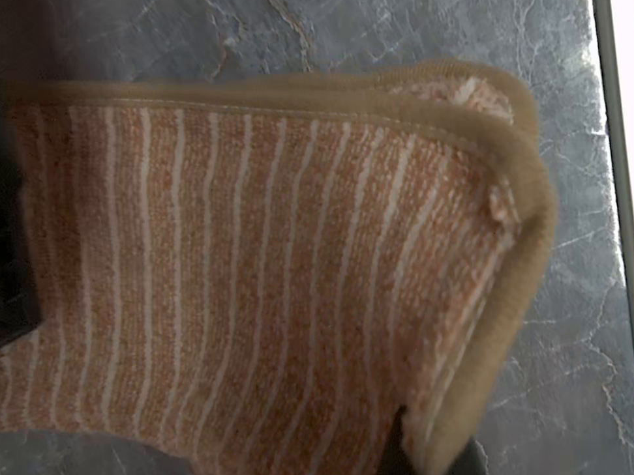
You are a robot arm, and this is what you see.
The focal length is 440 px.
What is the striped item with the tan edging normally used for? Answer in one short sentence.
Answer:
It is normally used for wiping or drying things.
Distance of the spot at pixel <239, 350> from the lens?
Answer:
about 16.6 centimetres
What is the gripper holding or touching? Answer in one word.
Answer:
Cloth
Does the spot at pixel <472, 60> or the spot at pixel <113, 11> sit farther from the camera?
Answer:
the spot at pixel <113, 11>
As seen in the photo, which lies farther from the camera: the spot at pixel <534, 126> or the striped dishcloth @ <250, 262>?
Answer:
the striped dishcloth @ <250, 262>
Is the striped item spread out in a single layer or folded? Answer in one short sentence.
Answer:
It is folded.
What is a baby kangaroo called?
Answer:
A joey
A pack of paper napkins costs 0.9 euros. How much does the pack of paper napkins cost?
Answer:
0.9 euros
